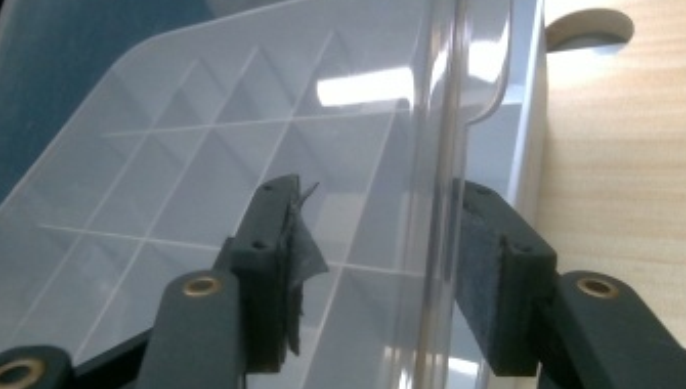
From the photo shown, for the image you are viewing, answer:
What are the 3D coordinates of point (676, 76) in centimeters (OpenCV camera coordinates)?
(17.4, -6.2, 23.4)

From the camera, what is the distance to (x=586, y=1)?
295 mm

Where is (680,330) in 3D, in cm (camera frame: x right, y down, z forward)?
(12.7, 5.1, 17.2)

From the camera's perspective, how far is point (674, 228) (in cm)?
19.3

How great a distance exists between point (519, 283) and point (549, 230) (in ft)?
0.500

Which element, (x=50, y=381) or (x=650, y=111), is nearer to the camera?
(x=50, y=381)

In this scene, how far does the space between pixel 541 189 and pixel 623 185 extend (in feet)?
0.116

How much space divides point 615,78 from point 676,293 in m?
0.127

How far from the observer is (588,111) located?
0.244 m

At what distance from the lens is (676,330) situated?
172mm

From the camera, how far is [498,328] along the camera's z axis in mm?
80

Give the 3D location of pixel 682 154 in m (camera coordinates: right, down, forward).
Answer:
(0.158, -0.019, 0.210)

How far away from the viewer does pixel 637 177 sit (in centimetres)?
21.2

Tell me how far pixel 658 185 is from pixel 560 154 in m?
0.045

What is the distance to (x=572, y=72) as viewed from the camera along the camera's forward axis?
0.865ft

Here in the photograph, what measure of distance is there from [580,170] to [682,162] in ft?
0.137

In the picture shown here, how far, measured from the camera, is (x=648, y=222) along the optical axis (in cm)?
19.9

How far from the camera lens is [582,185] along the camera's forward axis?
220mm
